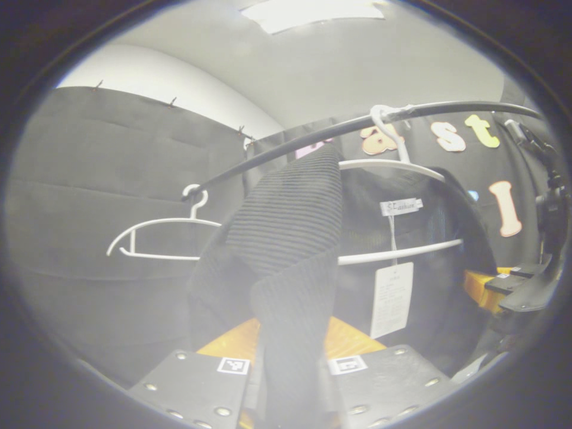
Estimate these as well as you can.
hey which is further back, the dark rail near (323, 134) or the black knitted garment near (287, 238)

the dark rail

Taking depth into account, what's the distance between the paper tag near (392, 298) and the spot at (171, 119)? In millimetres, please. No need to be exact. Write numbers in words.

one thousand three hundred thirty-one millimetres

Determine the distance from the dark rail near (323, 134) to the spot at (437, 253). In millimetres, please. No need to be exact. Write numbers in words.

two hundred twenty-seven millimetres

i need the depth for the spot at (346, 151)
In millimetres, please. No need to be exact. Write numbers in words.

nine hundred ninety-two millimetres

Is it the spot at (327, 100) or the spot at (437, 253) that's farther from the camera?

the spot at (327, 100)

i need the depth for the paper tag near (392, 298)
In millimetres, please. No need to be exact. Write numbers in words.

one hundred fifty-six millimetres

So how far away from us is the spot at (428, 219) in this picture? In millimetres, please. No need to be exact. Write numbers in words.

one hundred seventy-six millimetres

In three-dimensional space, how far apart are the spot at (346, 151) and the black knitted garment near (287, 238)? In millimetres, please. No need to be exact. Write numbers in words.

one thousand fifty-two millimetres

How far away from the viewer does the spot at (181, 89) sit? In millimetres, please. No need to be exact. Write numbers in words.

one thousand two hundred thirteen millimetres

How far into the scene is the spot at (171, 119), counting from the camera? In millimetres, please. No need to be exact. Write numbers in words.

eight hundred eighty-three millimetres

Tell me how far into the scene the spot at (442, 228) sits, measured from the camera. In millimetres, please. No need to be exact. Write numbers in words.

one hundred seventy-one millimetres

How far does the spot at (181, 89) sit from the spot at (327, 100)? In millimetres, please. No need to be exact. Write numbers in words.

one thousand seven hundred sixty-six millimetres

